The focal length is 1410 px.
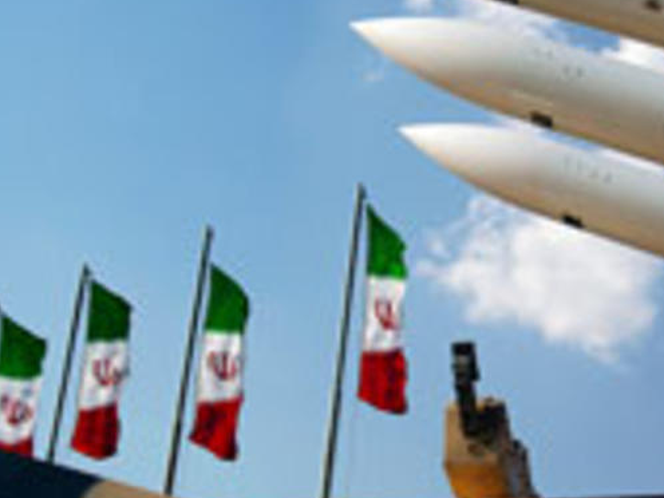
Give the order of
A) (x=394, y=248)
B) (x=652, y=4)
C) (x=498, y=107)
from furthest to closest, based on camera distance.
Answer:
(x=394, y=248), (x=498, y=107), (x=652, y=4)

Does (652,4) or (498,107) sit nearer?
(652,4)

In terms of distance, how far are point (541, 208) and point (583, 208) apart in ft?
1.81

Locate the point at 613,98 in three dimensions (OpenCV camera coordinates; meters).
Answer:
(2.72, -1.46, 13.40)

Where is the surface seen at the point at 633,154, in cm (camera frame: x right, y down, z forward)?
(298, -93, 1369)

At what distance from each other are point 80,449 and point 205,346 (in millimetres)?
1997

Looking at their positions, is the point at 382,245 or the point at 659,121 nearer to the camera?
the point at 659,121

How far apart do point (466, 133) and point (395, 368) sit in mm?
2988

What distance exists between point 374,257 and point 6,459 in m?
9.02

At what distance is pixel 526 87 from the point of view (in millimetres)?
13870

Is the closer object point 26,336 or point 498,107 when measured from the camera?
point 498,107

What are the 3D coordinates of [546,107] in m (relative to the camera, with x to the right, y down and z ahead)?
(2.12, -1.40, 13.77)

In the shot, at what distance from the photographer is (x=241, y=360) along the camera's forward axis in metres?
17.9

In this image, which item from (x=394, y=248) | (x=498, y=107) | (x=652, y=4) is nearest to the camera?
(x=652, y=4)

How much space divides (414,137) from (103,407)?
551cm

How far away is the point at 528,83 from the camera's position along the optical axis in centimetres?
1387

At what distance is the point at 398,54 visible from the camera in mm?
15145

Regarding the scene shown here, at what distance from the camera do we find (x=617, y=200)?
14169 millimetres

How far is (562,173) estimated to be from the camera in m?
14.6

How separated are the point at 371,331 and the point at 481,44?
4.36m

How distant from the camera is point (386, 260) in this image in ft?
58.6

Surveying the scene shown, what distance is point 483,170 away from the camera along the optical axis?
1531 cm

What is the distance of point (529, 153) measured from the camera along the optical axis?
48.9 feet
